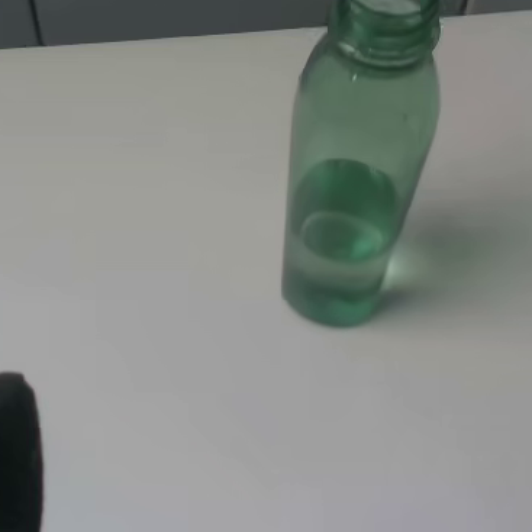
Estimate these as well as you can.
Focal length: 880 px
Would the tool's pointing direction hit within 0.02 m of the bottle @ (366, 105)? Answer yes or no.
No
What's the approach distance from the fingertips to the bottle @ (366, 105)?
Something like 0.234 m.
